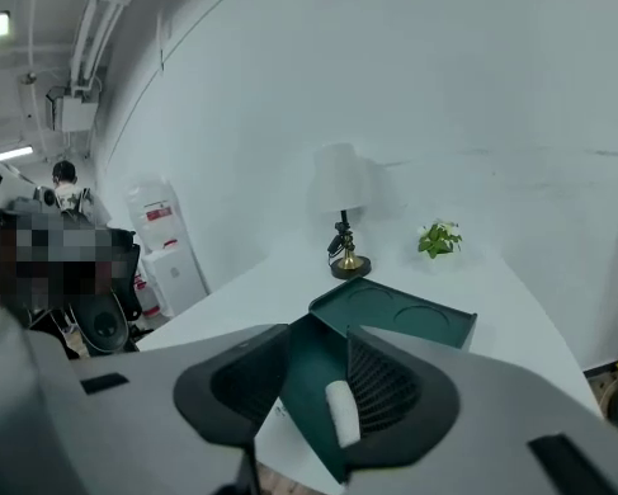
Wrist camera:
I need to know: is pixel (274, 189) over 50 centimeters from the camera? yes
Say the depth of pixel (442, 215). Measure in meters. It's roughly 0.507 meters from the lens.
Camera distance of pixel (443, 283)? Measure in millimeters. Pixel (443, 283) sits about 443 millimeters away.
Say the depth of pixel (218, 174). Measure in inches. 35.2 inches, roughly.
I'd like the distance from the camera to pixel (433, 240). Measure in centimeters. About 45.0 centimeters.
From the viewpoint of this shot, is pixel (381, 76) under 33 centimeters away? no
